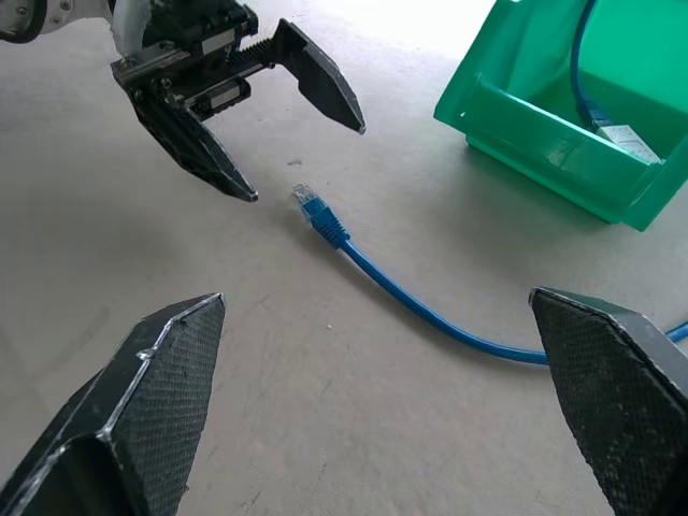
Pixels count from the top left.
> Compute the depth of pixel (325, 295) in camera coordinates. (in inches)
7.6 inches
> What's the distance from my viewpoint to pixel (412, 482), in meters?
0.146 meters
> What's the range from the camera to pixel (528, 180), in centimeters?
24.6 centimeters
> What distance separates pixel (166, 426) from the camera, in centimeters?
6.9 centimeters
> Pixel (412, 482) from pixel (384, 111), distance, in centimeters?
22.6 centimeters
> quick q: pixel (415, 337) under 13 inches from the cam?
yes
